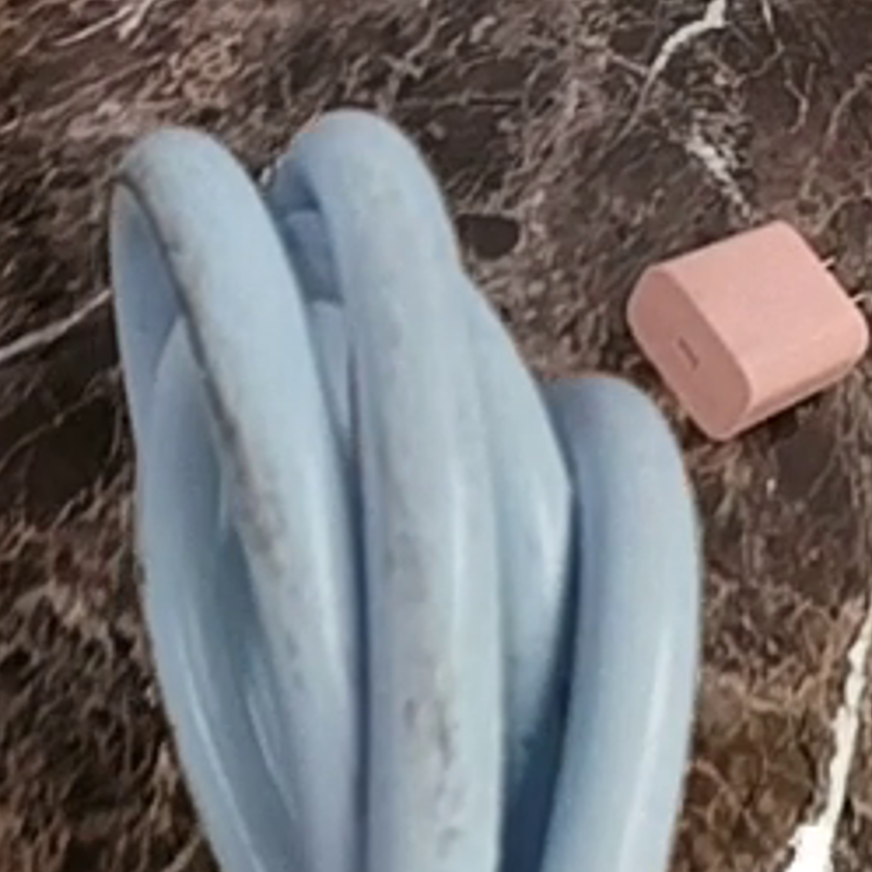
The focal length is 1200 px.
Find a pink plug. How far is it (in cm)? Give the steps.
Location: (744, 316)
Endpoints: (706, 247), (791, 404)
Apparent span = √((791 − 706)² + (404 − 247)²) = 179 px
Actual span ≈ 4.2 cm
Distance = focal length × actual span ÷ apparent span = 1200 × 4.2 ÷ 179 = 28.2 cm
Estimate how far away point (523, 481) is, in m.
0.07
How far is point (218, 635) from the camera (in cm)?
8.4
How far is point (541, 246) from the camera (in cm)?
30.4
